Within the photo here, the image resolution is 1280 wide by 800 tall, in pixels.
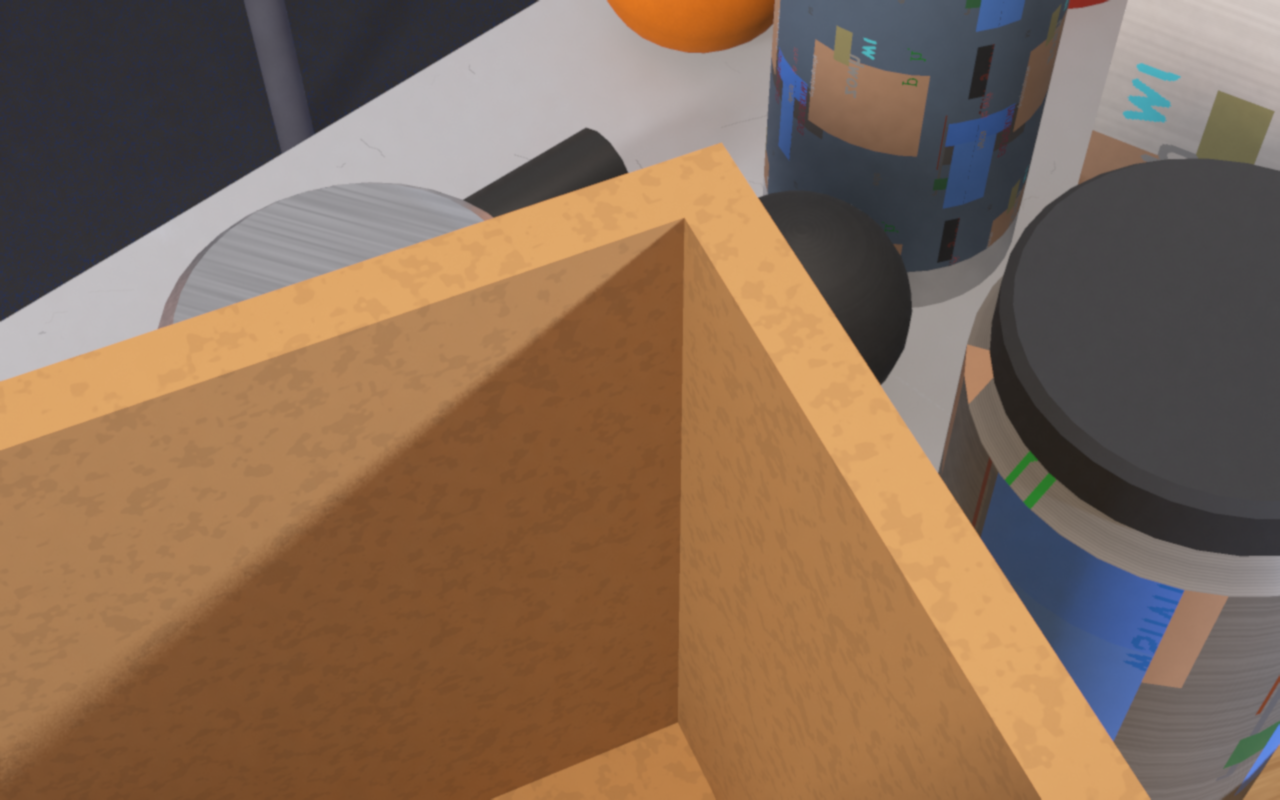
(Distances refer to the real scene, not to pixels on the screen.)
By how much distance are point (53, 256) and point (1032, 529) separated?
117.0 cm

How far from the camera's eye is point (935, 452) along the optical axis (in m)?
0.443

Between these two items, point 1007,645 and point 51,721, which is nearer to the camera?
point 1007,645

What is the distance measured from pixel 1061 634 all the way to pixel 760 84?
25.1cm

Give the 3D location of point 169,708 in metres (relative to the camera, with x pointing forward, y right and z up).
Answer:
(0.302, -0.080, -0.053)

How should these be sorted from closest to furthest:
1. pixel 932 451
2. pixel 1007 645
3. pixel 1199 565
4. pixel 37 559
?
1. pixel 1007 645
2. pixel 37 559
3. pixel 1199 565
4. pixel 932 451

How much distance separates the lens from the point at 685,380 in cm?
29.0

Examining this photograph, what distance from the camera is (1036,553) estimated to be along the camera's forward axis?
11.87 inches

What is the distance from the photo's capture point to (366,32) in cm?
148.5

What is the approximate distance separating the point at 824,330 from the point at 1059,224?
7.8 cm

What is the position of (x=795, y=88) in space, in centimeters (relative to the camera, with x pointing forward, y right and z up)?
(42.9, 3.8, 7.5)

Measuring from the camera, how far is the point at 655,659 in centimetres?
36.6

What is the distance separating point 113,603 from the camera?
273mm

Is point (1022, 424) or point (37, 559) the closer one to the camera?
point (37, 559)

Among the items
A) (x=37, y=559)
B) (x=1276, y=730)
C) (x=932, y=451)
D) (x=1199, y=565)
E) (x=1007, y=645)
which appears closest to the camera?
(x=1007, y=645)

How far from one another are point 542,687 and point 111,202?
1113mm

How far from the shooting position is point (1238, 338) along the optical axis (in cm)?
29.1

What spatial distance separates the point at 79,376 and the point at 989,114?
0.244m

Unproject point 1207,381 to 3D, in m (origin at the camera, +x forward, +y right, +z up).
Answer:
(0.286, 0.091, 0.003)

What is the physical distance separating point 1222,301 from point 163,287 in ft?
0.952

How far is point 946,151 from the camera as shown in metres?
0.423

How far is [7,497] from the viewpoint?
0.800ft

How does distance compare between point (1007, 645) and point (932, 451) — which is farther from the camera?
point (932, 451)
